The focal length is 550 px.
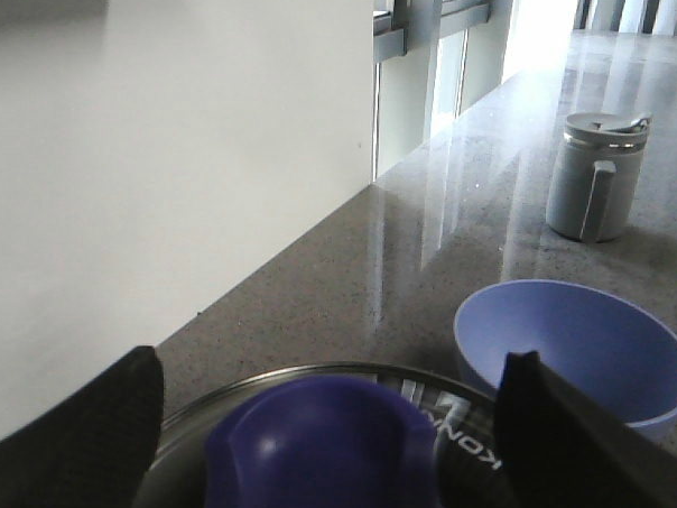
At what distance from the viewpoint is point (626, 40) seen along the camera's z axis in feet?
5.934

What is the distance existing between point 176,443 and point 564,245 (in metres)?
0.505

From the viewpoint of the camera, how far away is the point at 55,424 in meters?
0.080

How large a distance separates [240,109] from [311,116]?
0.118 metres

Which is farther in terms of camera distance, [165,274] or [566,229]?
[566,229]

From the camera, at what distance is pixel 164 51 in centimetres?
38.2

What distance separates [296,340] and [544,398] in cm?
38.4

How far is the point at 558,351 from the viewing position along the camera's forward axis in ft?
1.435

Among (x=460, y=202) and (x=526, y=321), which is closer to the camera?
(x=526, y=321)

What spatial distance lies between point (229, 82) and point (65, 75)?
5.85 inches

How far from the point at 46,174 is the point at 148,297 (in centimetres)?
13.5

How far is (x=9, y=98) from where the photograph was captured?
0.983 ft

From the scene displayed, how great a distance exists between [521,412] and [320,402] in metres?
0.061

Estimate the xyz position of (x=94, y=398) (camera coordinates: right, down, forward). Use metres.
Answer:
(-0.038, 0.022, 0.088)

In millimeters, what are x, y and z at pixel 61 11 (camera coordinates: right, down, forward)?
(-158, -138, 311)

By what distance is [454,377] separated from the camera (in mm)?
434

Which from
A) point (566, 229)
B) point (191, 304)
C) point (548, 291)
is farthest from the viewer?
point (566, 229)

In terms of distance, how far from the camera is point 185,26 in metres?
0.394

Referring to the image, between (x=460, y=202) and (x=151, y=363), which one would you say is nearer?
(x=151, y=363)

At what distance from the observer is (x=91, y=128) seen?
34.8 centimetres

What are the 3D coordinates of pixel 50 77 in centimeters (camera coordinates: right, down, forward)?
(-16.6, -10.2, 31.7)

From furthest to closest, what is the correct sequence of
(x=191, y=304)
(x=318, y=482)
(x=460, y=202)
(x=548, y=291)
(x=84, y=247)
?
(x=460, y=202), (x=191, y=304), (x=548, y=291), (x=84, y=247), (x=318, y=482)

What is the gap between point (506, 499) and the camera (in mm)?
187
